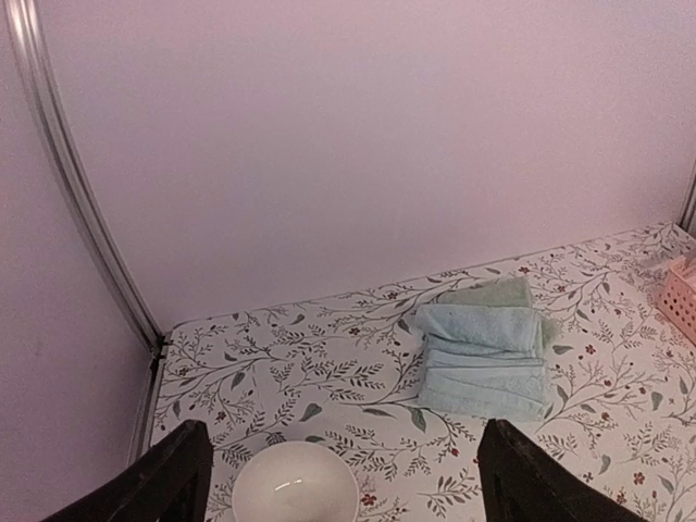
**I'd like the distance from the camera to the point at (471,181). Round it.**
About 52 cm from the camera.

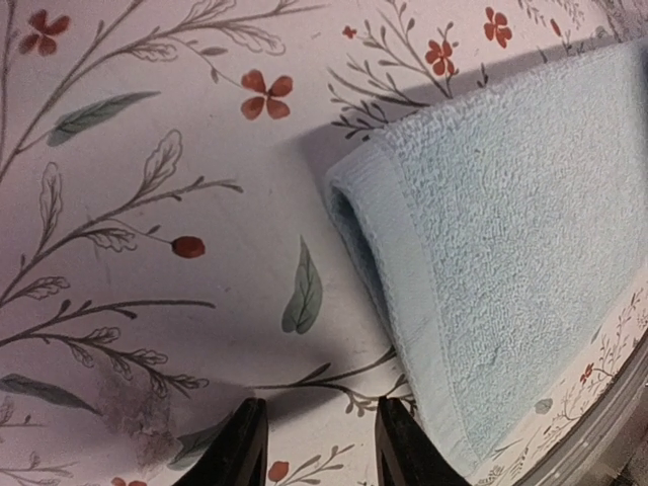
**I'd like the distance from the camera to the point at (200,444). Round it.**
About 9 cm from the camera.

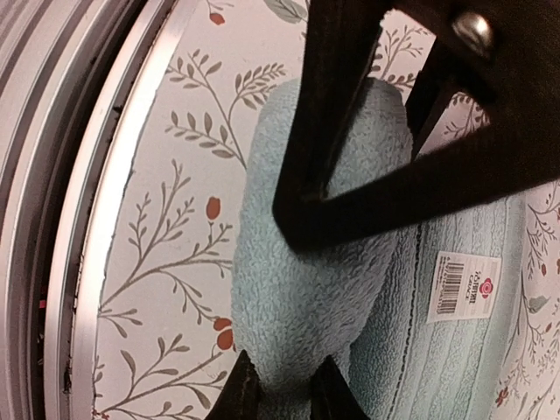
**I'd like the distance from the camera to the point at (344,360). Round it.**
About 8 cm from the camera.

